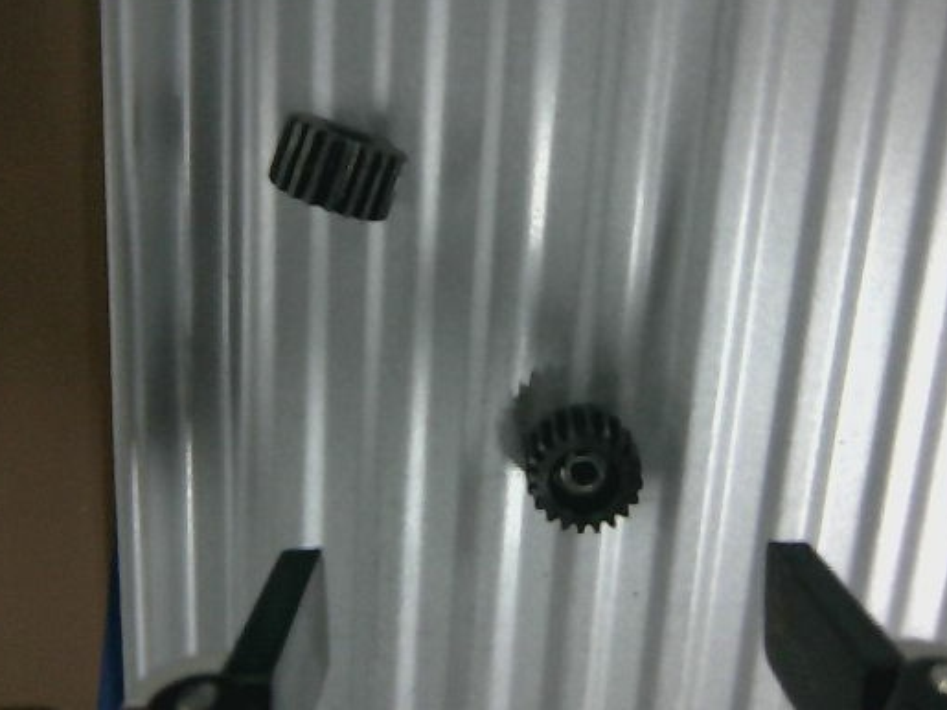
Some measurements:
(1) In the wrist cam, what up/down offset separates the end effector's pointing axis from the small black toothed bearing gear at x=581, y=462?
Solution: 2 cm up
